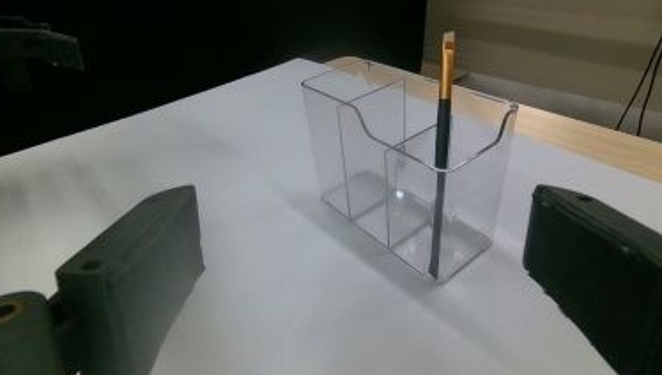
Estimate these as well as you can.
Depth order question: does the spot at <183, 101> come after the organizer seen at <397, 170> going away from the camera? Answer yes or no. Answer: Yes.
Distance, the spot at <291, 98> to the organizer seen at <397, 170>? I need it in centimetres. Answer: Around 31.9 cm.
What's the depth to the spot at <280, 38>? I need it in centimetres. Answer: Around 97.1 cm.
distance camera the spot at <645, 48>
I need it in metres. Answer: Around 1.094 m.
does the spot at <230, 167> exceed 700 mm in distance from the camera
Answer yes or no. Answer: No.
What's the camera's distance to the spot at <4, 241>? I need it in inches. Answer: Around 12.6 in.
